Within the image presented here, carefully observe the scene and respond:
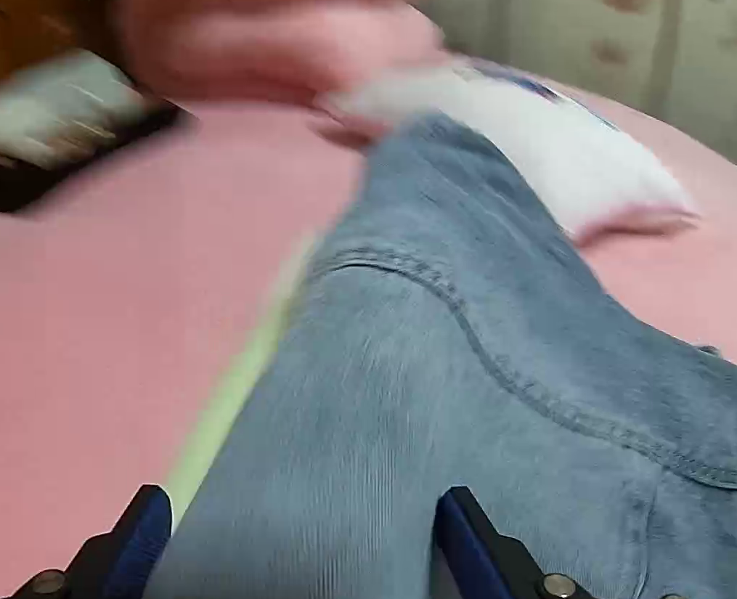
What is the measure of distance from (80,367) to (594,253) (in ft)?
1.471

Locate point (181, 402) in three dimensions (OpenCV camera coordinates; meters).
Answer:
(-0.112, 0.060, 0.248)

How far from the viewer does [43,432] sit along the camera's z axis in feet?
0.727

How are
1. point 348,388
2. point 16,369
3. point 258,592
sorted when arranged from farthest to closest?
point 16,369 → point 348,388 → point 258,592

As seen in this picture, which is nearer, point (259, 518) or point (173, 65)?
point (259, 518)

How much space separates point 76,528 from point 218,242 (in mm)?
264

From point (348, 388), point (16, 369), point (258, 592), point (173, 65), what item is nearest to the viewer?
point (258, 592)

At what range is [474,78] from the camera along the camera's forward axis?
1.534 feet

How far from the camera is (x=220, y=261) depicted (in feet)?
1.168

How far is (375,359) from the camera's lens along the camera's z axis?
134 millimetres

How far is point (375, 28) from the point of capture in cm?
74.9

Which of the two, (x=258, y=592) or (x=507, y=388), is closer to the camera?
(x=258, y=592)

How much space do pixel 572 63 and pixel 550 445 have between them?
6.336 feet

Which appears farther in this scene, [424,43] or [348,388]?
[424,43]

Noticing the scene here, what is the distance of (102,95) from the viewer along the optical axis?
0.544 metres

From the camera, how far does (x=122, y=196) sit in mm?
461

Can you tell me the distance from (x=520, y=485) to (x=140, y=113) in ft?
2.281

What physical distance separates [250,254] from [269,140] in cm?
27.8

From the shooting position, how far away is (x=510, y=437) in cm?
14.0

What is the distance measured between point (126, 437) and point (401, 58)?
82.0 centimetres

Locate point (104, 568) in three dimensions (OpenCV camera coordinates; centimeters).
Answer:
(-4.9, 4.9, 6.2)

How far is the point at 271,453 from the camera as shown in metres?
0.108

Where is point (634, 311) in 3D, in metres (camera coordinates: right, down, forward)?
(0.226, 0.000, 0.332)
